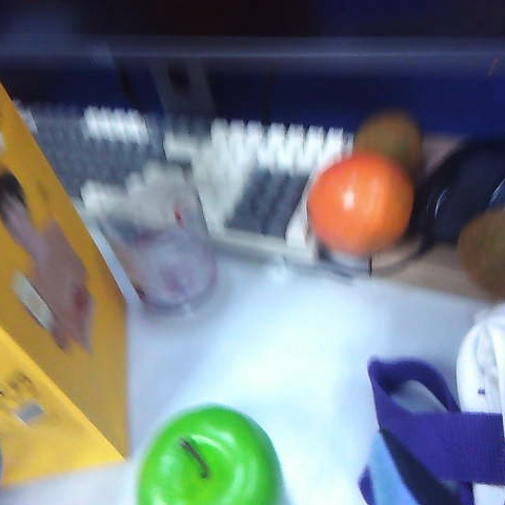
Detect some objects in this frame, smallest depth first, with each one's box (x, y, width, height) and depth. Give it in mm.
- green apple: [139, 406, 143, 99], 251 mm
- orange tomato: [307, 152, 106, 104], 336 mm
- clear plastic cup: [98, 182, 119, 128], 347 mm
- brown kiwi: [354, 109, 69, 72], 392 mm
- computer keyboard: [19, 104, 333, 159], 438 mm

